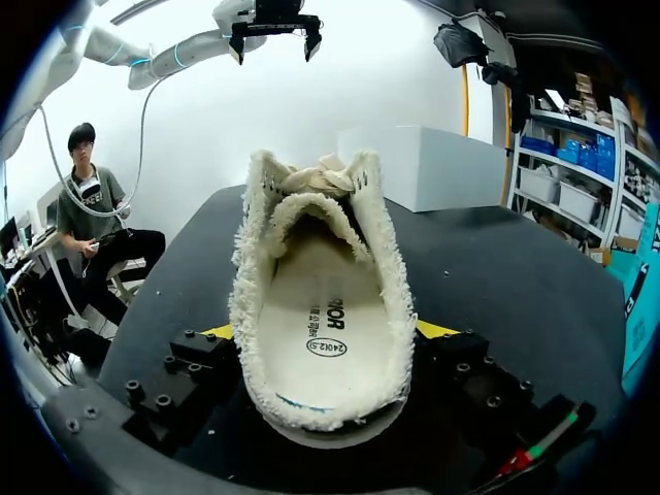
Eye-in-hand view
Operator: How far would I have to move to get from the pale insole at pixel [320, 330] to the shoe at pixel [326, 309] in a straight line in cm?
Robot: About 1.3 centimetres apart.
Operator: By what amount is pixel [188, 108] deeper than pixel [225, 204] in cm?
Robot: By about 59.8 centimetres.
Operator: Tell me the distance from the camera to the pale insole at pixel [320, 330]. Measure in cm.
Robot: It's roughly 8.9 centimetres from the lens.
